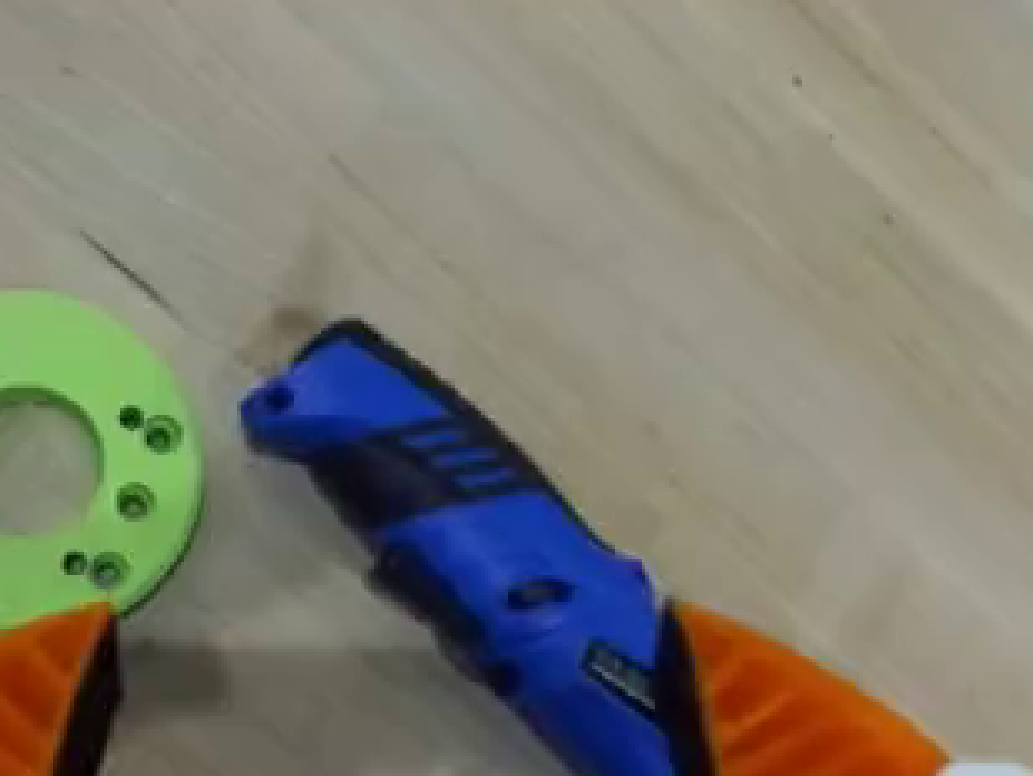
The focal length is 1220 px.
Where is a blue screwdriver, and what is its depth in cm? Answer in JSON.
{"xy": [486, 590], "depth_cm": 30.4}
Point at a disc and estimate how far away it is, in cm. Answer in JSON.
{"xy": [21, 456], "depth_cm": 31.8}
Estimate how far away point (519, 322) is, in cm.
35.6
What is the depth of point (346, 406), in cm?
30.5
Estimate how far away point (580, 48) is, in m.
0.366
